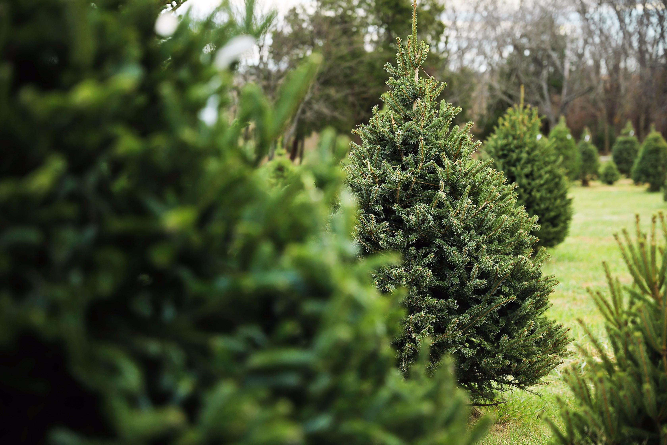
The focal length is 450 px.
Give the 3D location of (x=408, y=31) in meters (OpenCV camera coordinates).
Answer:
(4.75, -12.10, 28.61)

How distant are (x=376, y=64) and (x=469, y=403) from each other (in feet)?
89.2

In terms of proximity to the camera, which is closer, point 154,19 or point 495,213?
point 154,19

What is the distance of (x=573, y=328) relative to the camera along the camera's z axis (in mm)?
6324

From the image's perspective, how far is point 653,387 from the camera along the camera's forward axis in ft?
5.55

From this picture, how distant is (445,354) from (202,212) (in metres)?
2.43

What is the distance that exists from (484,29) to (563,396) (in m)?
35.1

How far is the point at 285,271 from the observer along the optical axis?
105 cm

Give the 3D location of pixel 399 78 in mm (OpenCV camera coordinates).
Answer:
(536, -1175, 3688)

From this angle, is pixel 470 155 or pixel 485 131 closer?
pixel 470 155

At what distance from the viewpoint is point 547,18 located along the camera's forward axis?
34.6 metres

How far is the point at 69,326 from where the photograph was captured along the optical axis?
834mm

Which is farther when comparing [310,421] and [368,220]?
[368,220]

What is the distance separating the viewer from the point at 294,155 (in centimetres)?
3391

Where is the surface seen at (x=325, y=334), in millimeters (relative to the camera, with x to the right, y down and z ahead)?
(-18, 242, 979)

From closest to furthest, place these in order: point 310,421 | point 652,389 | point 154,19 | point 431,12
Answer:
point 310,421, point 154,19, point 652,389, point 431,12

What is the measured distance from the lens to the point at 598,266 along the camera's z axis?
31.8 ft

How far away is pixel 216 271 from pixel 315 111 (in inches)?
1032

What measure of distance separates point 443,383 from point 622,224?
15.7 m

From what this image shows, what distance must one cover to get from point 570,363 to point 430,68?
2712 centimetres

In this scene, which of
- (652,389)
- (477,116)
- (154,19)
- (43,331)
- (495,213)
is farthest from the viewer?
(477,116)

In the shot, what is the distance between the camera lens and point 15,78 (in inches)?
40.0

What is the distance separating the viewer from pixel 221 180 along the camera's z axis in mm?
983
